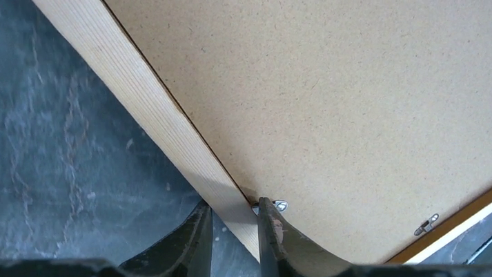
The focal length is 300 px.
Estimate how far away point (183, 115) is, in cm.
11.7
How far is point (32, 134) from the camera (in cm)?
11.0
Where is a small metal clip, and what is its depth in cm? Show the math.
Pixel: (426, 226)
Edges: (418, 235), (438, 215)
Size in the image = sqrt((438 - 418)^2 + (235 - 215)^2) = 28 px
Actual size: about 2.2 cm
Depth = focal length * actual size / size in the image = 300 * 2.2 / 28 = 23.6 cm
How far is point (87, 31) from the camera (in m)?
0.091
